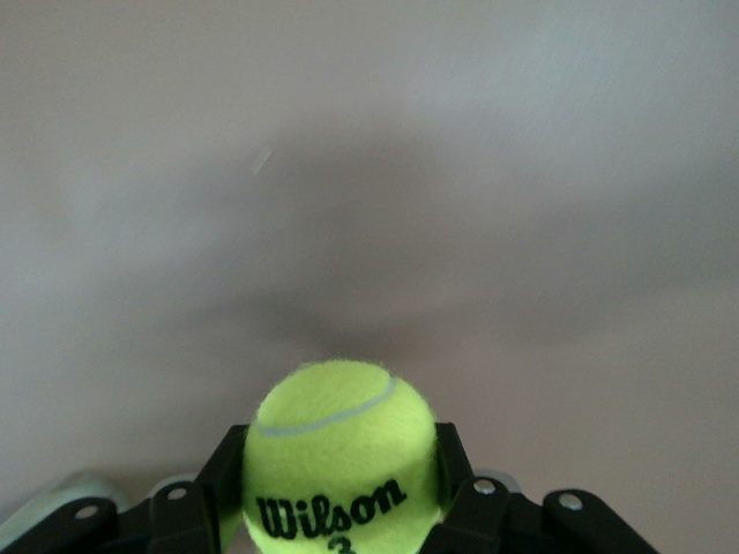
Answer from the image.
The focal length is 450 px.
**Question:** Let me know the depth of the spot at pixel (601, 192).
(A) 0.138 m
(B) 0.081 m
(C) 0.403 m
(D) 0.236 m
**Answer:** D

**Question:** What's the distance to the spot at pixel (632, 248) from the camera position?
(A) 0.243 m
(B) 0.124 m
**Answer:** A

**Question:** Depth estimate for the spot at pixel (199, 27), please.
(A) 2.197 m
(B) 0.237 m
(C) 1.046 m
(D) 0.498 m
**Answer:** B

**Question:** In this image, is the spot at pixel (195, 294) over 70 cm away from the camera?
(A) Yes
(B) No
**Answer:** B

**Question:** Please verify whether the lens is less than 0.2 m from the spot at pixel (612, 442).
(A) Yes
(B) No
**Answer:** B

